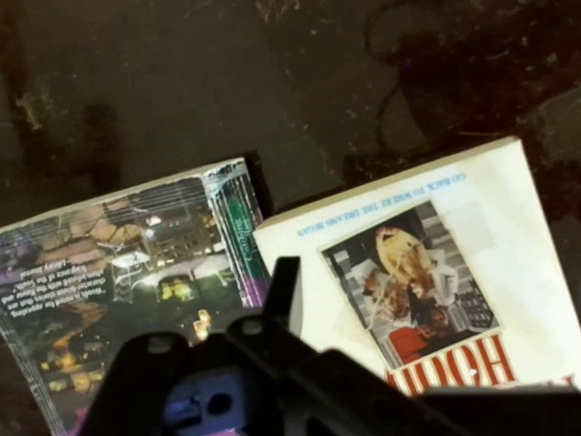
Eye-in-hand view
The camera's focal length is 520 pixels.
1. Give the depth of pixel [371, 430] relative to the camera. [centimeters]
Looks like 7.8 centimeters.
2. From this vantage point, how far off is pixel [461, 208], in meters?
Close to 0.188 meters.
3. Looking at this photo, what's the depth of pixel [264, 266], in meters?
It's roughly 0.213 meters from the lens.
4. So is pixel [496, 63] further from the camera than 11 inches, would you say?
No.
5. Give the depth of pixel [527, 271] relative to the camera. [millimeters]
188 millimeters, roughly.
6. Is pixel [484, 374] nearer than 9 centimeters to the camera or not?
No.
